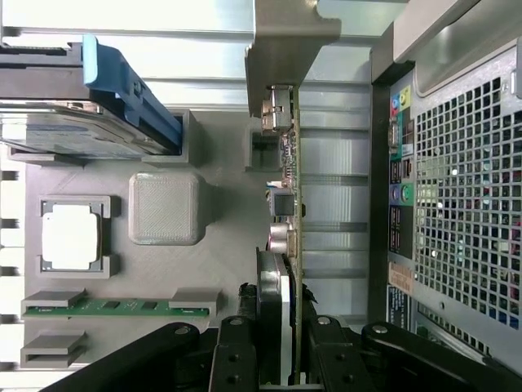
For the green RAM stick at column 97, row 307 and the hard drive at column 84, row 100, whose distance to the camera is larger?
the green RAM stick
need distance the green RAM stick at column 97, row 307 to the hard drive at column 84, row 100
18.7 cm
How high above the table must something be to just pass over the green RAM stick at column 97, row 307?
2.4 cm
